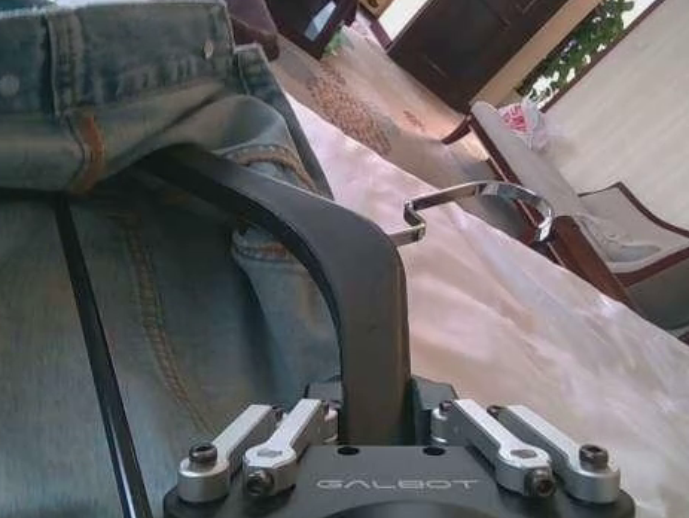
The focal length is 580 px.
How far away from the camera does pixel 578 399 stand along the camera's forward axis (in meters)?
0.627

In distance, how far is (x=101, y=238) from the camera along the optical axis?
12.15 inches

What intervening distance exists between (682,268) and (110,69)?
2.827 meters

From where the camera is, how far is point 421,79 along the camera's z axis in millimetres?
4847

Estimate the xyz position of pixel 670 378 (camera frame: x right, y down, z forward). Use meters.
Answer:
(0.565, 0.208, 0.998)

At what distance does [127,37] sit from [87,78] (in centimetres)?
2.6

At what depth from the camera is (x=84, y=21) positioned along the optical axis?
0.241 metres

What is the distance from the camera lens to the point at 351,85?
3379mm

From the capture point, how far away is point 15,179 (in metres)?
0.254

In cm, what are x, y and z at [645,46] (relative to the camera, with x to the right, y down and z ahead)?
(199.8, -141.2, 383.0)

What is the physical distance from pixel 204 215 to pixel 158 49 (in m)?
0.107

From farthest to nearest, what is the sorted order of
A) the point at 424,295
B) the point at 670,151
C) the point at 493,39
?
the point at 493,39, the point at 670,151, the point at 424,295

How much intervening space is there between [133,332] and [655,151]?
390.8cm

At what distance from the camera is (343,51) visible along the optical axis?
378.9 cm

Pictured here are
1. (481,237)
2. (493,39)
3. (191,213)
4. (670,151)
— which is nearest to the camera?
(191,213)

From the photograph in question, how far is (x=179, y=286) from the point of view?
1.094 ft

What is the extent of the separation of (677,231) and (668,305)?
0.626 metres

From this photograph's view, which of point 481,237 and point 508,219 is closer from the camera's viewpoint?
point 481,237

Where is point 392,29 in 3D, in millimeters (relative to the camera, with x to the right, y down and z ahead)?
(384, -1851, 4676)

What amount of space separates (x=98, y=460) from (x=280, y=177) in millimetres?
170

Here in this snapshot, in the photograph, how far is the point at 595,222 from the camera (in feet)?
9.979

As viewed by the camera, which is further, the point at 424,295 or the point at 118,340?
the point at 424,295

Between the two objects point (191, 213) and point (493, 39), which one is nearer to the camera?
point (191, 213)
